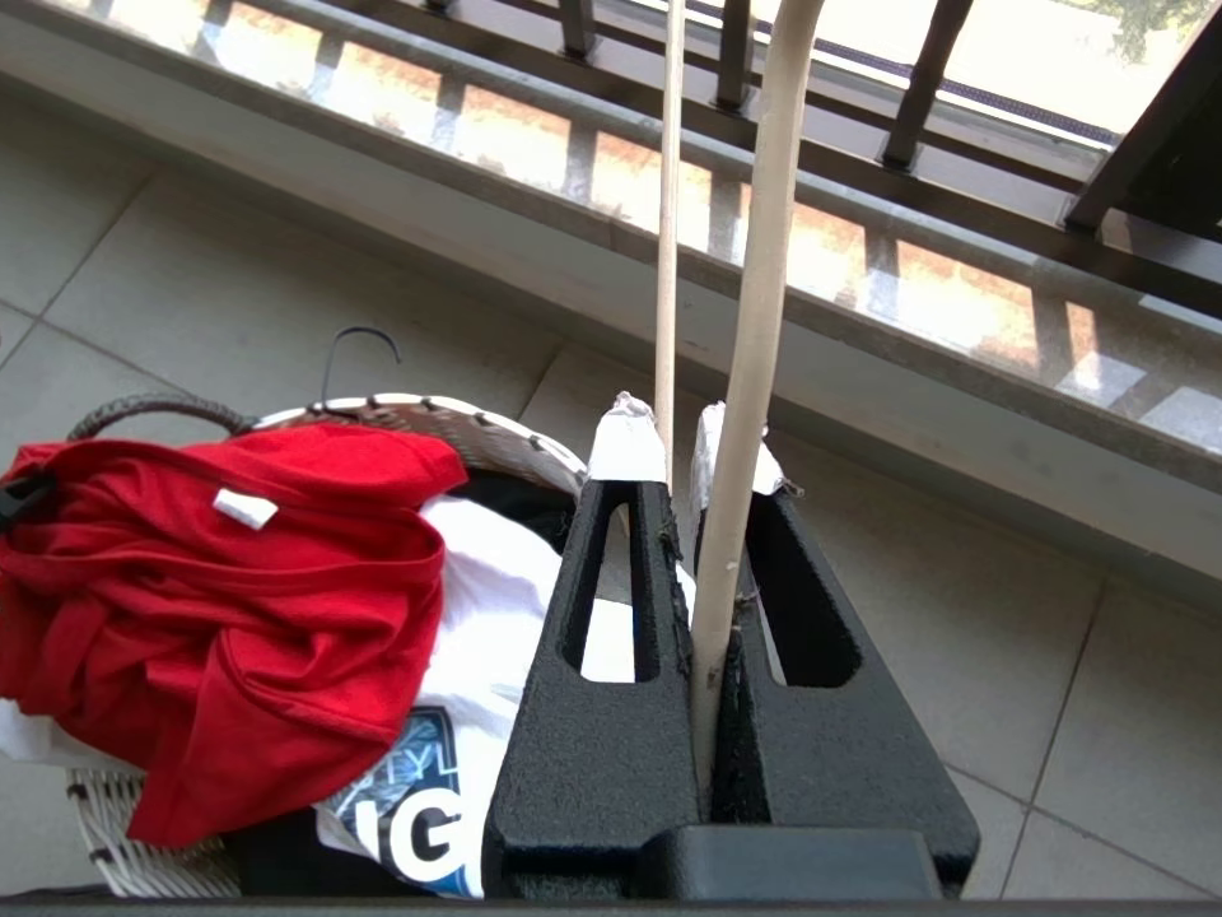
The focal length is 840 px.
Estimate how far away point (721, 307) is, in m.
0.67
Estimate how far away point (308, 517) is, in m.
0.44
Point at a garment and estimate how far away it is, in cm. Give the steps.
Pixel: (215, 645)
Edge pixels: (225, 442), (229, 828)
Apparent size = sqrt((229 - 225)^2 + (828 - 442)^2) = 386 px
Actual size: about 20.0 cm
Distance from the camera = focal length * actual size / apparent size = 840 * 20.0 / 386 = 43.5 cm
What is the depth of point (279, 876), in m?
0.46
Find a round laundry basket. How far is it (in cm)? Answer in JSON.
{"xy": [148, 870], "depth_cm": 46.6}
